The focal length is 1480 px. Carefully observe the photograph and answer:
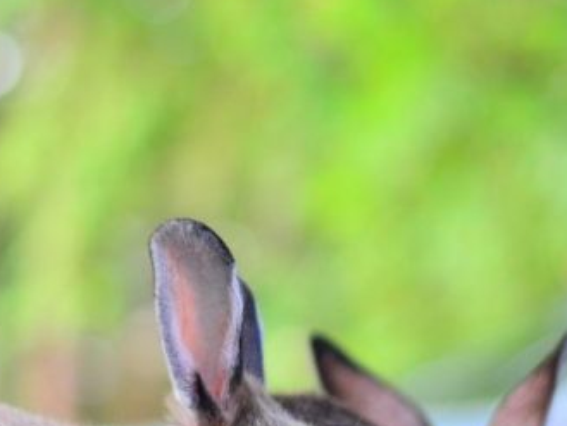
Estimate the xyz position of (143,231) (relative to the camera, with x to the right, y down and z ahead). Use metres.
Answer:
(-1.03, 0.14, 10.91)

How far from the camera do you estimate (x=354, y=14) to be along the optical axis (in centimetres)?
615

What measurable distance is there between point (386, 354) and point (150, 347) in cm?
599

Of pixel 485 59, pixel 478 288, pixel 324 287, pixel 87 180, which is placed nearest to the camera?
pixel 485 59

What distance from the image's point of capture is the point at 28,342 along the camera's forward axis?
10.2m

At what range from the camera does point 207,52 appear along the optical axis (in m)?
9.06

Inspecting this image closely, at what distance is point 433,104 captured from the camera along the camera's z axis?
6161mm

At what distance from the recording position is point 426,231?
7171mm

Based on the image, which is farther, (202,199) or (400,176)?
(202,199)

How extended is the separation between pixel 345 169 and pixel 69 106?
2546 mm

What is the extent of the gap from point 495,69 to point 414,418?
11.6 ft

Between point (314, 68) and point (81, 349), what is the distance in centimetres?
627

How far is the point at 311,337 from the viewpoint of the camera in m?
2.96

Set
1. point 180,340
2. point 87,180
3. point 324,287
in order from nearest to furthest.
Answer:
point 180,340 < point 87,180 < point 324,287

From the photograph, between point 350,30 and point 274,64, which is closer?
point 350,30

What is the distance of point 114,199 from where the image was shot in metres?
8.87

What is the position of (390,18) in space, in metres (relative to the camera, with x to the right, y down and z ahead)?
(0.43, -0.79, 6.05)

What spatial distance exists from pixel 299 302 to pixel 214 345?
8398 millimetres

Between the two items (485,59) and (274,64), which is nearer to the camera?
(485,59)

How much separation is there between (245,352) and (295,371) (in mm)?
7708

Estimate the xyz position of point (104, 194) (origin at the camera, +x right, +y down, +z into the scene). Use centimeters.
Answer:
(-106, -11, 873)

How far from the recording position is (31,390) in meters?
12.0

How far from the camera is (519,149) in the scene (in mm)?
6381
